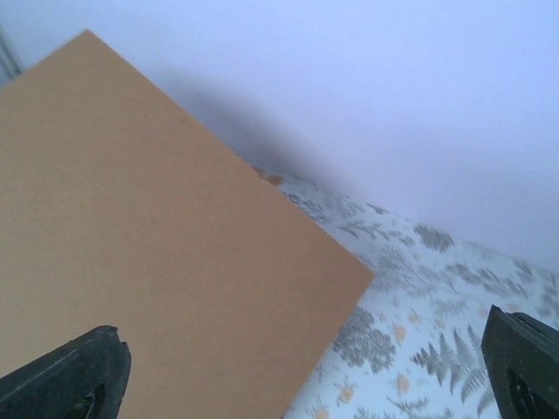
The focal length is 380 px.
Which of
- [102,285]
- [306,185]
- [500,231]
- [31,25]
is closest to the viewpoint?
[102,285]

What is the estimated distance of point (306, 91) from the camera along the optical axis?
49.8 centimetres

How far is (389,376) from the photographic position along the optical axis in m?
0.400

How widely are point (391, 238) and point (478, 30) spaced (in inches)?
11.08

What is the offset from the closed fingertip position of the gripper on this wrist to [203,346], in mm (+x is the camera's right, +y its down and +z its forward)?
(-76, 91, 251)

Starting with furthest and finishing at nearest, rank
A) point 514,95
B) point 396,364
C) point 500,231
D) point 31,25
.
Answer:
1. point 31,25
2. point 500,231
3. point 396,364
4. point 514,95

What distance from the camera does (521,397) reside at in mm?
79

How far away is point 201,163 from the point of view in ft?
1.305

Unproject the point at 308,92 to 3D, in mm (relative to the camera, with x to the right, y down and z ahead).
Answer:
(40, -155, 498)

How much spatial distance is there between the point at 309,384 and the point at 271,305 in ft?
0.342

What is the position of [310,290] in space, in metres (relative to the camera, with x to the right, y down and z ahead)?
(0.033, 0.084, 0.388)

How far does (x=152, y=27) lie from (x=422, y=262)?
1.692 feet

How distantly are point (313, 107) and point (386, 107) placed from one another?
0.340ft

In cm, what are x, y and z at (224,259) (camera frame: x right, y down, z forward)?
(-5.5, 5.0, 37.7)

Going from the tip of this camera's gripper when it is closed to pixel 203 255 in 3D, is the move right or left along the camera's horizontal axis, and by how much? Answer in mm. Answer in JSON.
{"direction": "left", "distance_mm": 81}

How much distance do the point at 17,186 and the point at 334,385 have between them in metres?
0.366

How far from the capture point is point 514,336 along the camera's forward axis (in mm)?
79

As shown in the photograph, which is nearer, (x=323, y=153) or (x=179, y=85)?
(x=323, y=153)

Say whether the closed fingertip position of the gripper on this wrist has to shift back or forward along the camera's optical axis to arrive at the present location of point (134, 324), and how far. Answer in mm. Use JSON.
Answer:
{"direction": "forward", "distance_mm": 242}

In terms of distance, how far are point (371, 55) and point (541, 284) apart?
36.6 centimetres

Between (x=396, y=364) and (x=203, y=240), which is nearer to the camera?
(x=203, y=240)

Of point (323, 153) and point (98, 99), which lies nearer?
point (98, 99)

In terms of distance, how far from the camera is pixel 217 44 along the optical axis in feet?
1.712

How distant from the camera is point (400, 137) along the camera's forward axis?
471mm

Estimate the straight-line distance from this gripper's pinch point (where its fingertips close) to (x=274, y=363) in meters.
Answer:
0.285

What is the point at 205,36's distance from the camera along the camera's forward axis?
523mm

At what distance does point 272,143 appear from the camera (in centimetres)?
59.9
